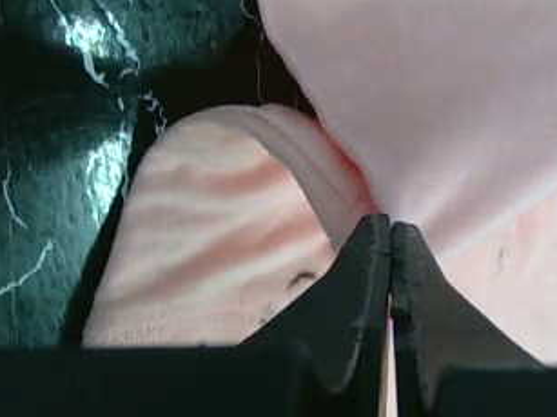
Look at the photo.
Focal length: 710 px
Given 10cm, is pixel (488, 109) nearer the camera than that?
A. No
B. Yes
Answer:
A. No
